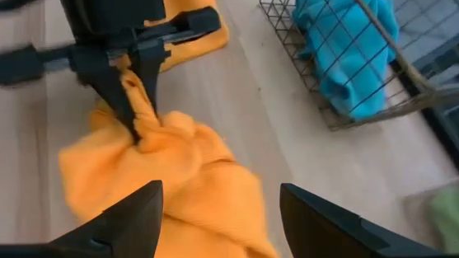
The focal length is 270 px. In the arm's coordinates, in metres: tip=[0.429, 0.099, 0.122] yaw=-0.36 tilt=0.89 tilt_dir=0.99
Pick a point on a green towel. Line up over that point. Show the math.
Green towel: pixel (447, 200)
Where the gripper would land: (178, 232)
Error right in the picture ≈ 0.332 m
Error up in the picture ≈ 0.060 m
Picture right, in the arm's axes = (cos(yaw), sin(yaw)) = (cos(-0.36), sin(-0.36)) = (0.936, -0.352)
Picture up, in the arm's axes = (-sin(yaw), cos(yaw)) = (0.352, 0.936)
Move = error right × picture right + error up × picture up = 0.332 × (0.936, -0.352) + 0.060 × (0.352, 0.936) = (0.332, -0.061) m
Target = tip + move = (0.429, 0.099) + (0.332, -0.061) = (0.761, 0.038) m
Length of the move = √(0.332² + (-0.061)²) = 0.338 m
Lined up before moving (within 0.02 m)? 0.338 ≥ 0.02, so no
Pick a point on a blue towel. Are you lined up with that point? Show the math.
Blue towel: pixel (355, 66)
Where the gripper would land: (178, 232)
Error right in the picture ≈ 0.193 m
Error up in the picture ≈ 0.190 m
Picture right, in the arm's axes = (cos(yaw), sin(yaw)) = (cos(-0.36), sin(-0.36)) = (0.936, -0.352)
Picture up, in the arm's axes = (-sin(yaw), cos(yaw)) = (0.352, 0.936)
Move = error right × picture right + error up × picture up = 0.193 × (0.936, -0.352) + 0.190 × (0.352, 0.936) = (0.248, 0.110) m
Target = tip + move = (0.429, 0.099) + (0.248, 0.110) = (0.677, 0.209) m
Length of the move = √(0.248² + 0.110²) = 0.271 m
Lined up (within 0.02 m)? 0.271 ≥ 0.02, so no
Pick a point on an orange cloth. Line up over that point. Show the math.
Orange cloth: pixel (108, 173)
Where the gripper would land: (178, 232)
Error right in the picture ≈ -0.054 m
Error up in the picture ≈ 0.039 m
Picture right, in the arm's axes = (cos(yaw), sin(yaw)) = (cos(-0.36), sin(-0.36)) = (0.936, -0.352)
Picture up, in the arm's axes = (-sin(yaw), cos(yaw)) = (0.352, 0.936)
Move = error right × picture right + error up × picture up = -0.054 × (0.936, -0.352) + 0.039 × (0.352, 0.936) = (-0.037, 0.056) m
Target = tip + move = (0.429, 0.099) + (-0.037, 0.056) = (0.392, 0.155) m
Length of the move = √((-0.037)² + 0.056²) = 0.067 m
Lined up before moving (within 0.02 m)? 0.067 ≥ 0.02, so no
